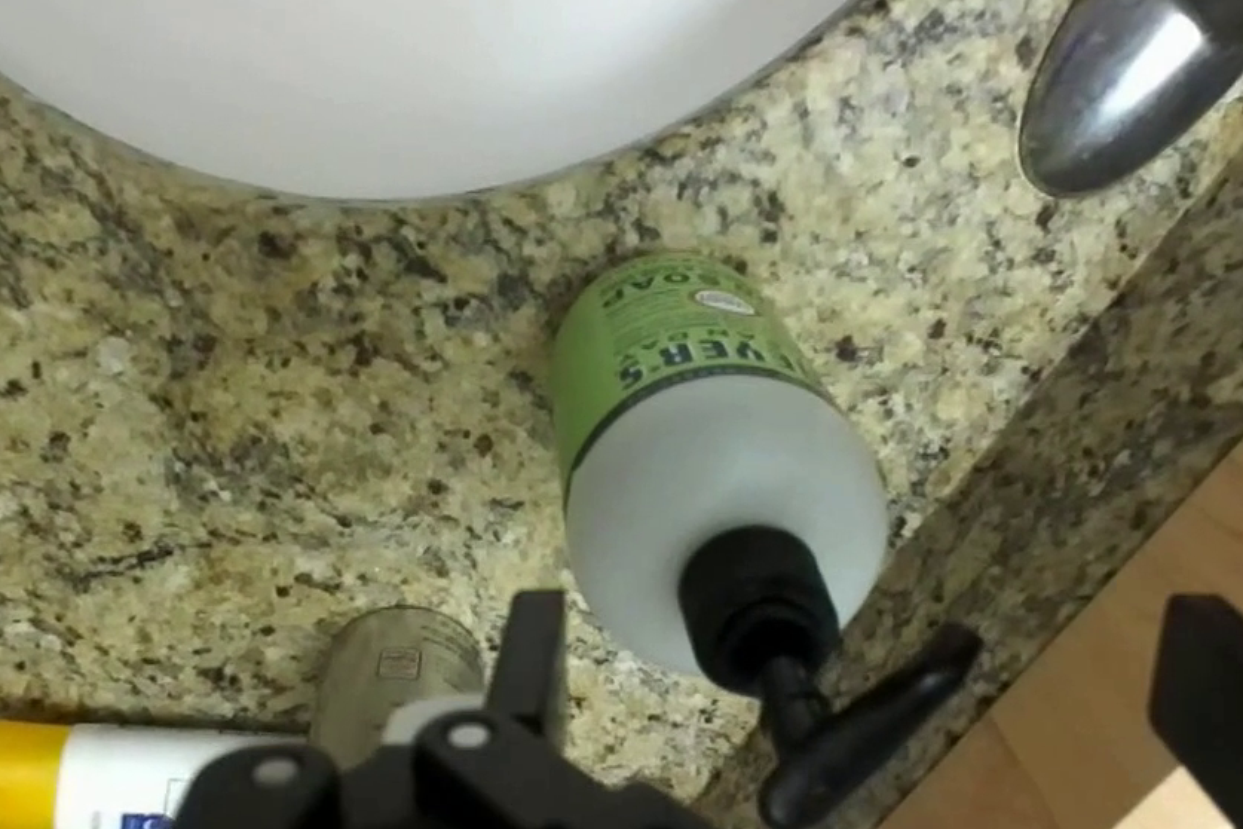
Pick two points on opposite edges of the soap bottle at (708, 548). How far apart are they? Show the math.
Real size ≈ 6.3 cm
Edge pixels: (601, 623), (863, 442)
Size in the image = sqrt((863 - 601)^2 + (623 - 442)^2) = 318 px
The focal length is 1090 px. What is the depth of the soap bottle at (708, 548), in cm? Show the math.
Depth = focal length * real size / size in the image = 1090 * 6.3 / 318 = 21.6 cm
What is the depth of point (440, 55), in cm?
27.9
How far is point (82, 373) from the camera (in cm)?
30.5
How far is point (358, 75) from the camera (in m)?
0.278
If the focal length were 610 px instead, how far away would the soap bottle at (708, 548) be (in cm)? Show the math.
Depth = focal length * real size / size in the image = 610 * 6.3 / 318 = 12.1 cm
